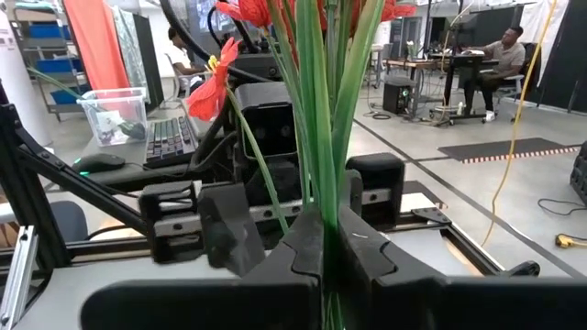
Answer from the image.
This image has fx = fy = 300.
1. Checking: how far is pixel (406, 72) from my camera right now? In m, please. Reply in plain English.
From the viewpoint of this photo, pixel (406, 72) is 5.45 m away.
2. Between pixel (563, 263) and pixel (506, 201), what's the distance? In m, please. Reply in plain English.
Pixel (563, 263) and pixel (506, 201) sit about 0.73 m from each other.
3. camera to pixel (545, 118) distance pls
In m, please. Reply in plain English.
The range from the camera to pixel (545, 118) is 4.51 m.
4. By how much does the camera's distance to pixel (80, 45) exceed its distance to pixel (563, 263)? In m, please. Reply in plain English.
The additional distance from the camera to pixel (80, 45), beyond pixel (563, 263), is 0.67 m.
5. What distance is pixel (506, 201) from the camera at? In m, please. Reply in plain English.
Pixel (506, 201) lies at roughly 2.42 m from the camera.
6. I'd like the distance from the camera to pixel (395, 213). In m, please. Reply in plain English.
Relative to the camera, pixel (395, 213) sits at a depth of 0.23 m.
